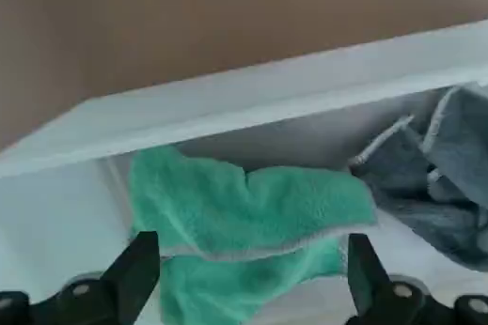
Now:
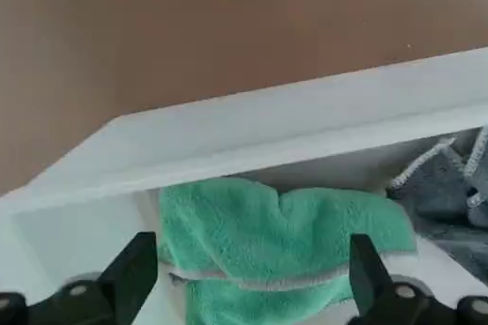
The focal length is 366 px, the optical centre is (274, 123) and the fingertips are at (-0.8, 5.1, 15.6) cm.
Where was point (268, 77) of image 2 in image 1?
[234, 60]
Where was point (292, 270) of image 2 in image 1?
[257, 242]
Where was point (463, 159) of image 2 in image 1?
[421, 136]
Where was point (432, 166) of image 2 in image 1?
[393, 144]
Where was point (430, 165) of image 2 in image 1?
[390, 143]
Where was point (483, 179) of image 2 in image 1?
[439, 155]
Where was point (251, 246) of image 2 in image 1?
[218, 221]
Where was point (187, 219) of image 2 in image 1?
[156, 198]
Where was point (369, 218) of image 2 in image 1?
[332, 193]
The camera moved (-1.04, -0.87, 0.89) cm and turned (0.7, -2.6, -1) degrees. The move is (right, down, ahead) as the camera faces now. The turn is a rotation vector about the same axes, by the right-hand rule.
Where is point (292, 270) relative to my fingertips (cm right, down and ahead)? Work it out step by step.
Match in image 1: (257, 242)
Lens distortion: small
Without the rotation = (257, 242) rotated by (-0.7, 2.6, 1) degrees = (271, 247)
Disparity in y = 247 - 270 = -23 px
Pixels from centre = 247 - 123 = 124 px
Depth = (focal length × move down - pixels from centre × move ahead) / disparity = (366 × (-0.87) - 124 × 0.89) / (-23) = (-318.42 - 110.36) / (-23) = -428.78 / (-23) = 18.6 cm
Right of the camera = (x - centre x) × depth / focal length = (292 - 274) × 18.6 / 366 = 0.9 cm
Down from the camera = (y - centre y) × depth / focal length = (270 - 123) × 18.6 / 366 = 7.5 cm
Offset = (right, down, depth) - fingertips = (0.9, 7.5, 18.6) - (-0.8, 5.1, 15.6) = (1.7, 2.4, 3.0) cm
Between the fingers? no
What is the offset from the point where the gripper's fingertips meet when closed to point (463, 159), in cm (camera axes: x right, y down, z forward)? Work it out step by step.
Match in image 1: (421, 136)
Lens distortion: small
Without the rotation = (421, 136) rotated by (-0.7, 2.6, 1) degrees = (440, 144)
Disparity in x = 440 - 463 = -23 px
Pixels from centre = 440 - 274 = 166 px
Depth = (focal length × move right - pixels from centre × move ahead) / disparity = (366 × (-1.04) - 166 × 0.89) / (-23) = (-380.64 - 147.74) / (-23) = -528.38 / (-23) = 23.0 cm
Right of the camera = (x - centre x) × depth / focal length = (463 - 274) × 23.0 / 366 = 11.9 cm
Down from the camera = (y - centre y) × depth / focal length = (159 - 123) × 23.0 / 366 = 2.3 cm
Offset = (right, down, depth) - fingertips = (11.9, 2.3, 23.0) - (-0.8, 5.1, 15.6) = (12.7, -2.8, 7.4) cm
Between the fingers? no
